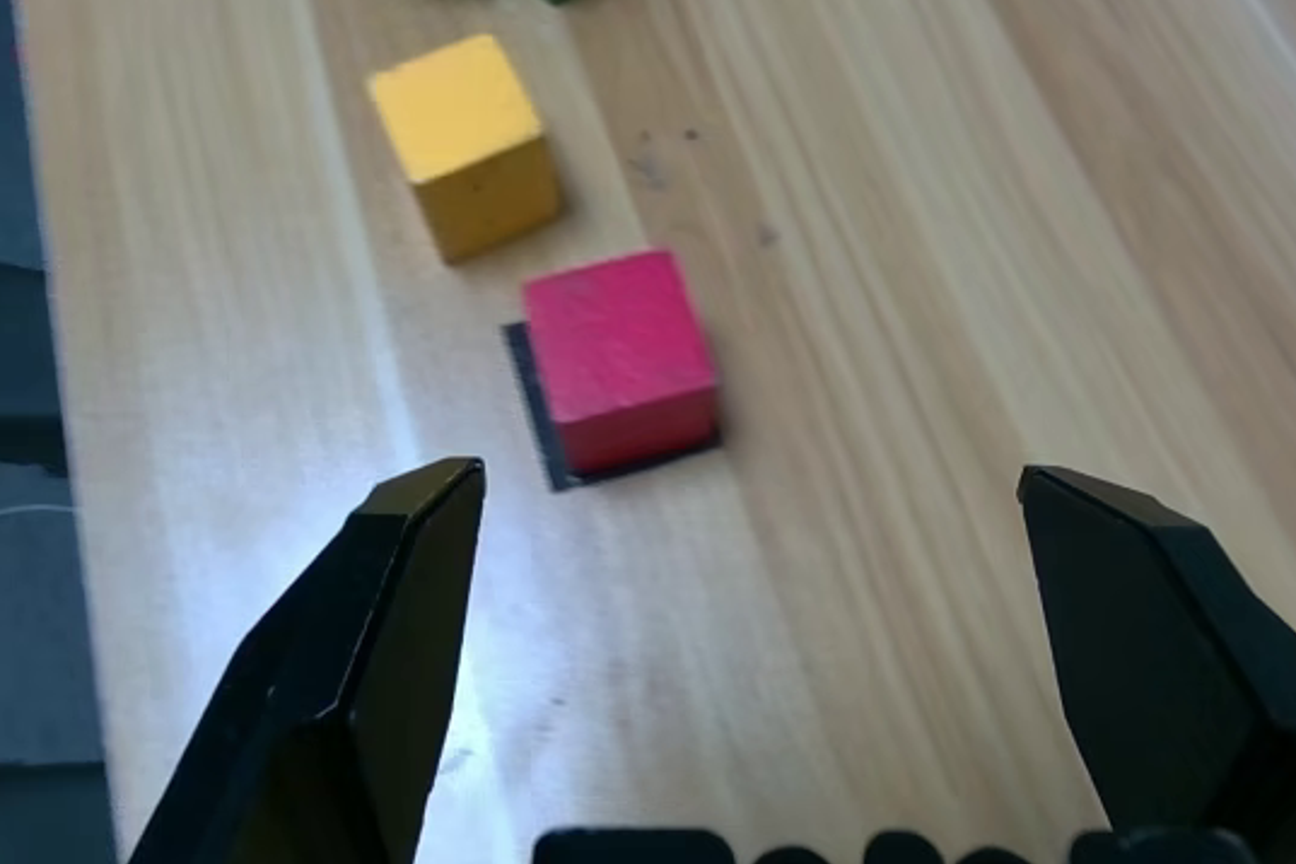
Based on the photo, the length of the yellow cube is estimated at 5 cm.
The span of the yellow cube from edge to edge is 4 cm.
Between the yellow cube @ x=462, y=124 and the red block @ x=623, y=365, the distance is 8 cm.
The width across the red block works out to 4 cm.
